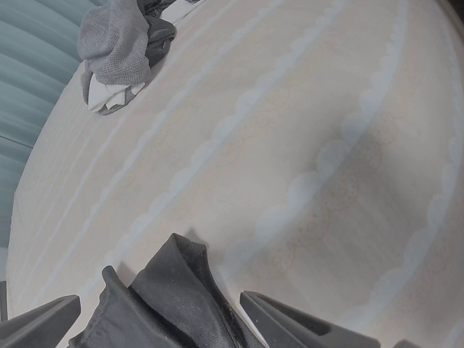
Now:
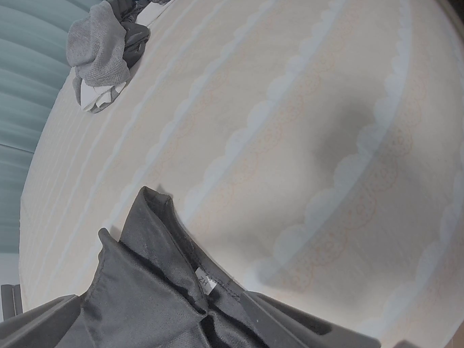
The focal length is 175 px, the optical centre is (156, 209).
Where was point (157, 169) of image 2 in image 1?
[187, 203]
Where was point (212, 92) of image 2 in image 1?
[269, 114]
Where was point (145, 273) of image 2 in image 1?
[167, 340]
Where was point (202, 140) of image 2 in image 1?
[256, 176]
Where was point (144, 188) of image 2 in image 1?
[174, 235]
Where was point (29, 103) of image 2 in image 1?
[32, 96]
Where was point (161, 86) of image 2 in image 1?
[193, 93]
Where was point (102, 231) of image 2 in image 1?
[108, 269]
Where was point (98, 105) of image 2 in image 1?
[108, 107]
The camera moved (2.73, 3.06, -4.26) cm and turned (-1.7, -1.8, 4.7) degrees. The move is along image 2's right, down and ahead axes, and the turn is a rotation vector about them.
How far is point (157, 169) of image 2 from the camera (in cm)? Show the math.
In image 1: (187, 203)
Lens distortion: small
Without the rotation = (187, 203) rotated by (1.7, 1.8, -4.7) degrees = (192, 195)
Parallax in x = 192 - 157 = 35 px
Pixels from centre = 192 - 156 = 36 px
Depth = (focal length · move right - pixels from centre · move ahead) / parallax = (175 · 2.73 - 36 · (-4.26)) / 35 = (477.75 - (-153.36)) / 35 = 631.11 / 35 = 18.0 cm
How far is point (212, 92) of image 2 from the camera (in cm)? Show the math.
In image 1: (269, 114)
Lens distortion: too large to triangulate
Estimated depth ≈ 14.5 cm
